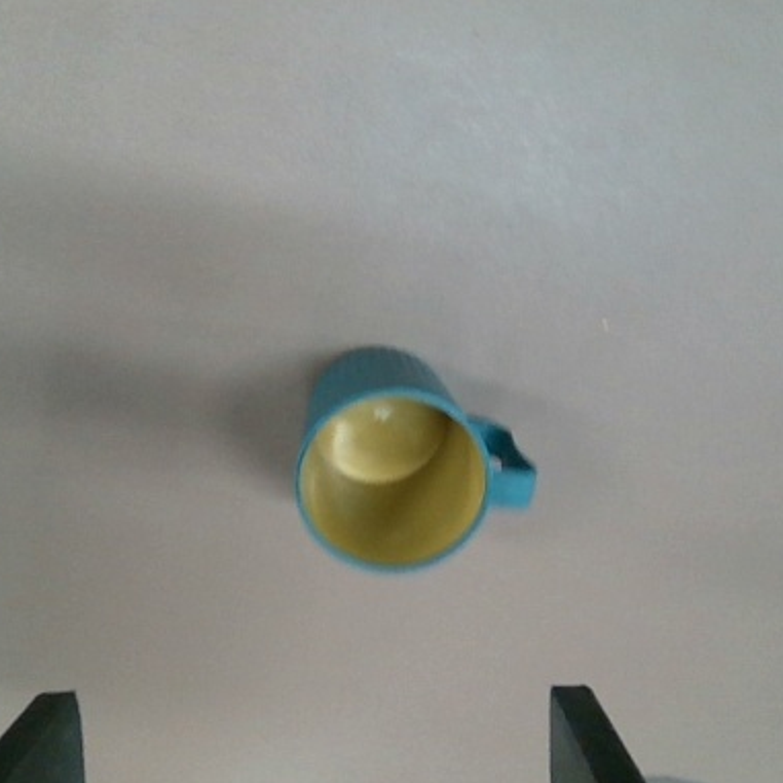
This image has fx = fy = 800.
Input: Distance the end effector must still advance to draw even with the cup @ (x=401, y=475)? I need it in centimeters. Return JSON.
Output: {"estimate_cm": 24.8}
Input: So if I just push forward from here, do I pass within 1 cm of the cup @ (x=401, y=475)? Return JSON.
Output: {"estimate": false}
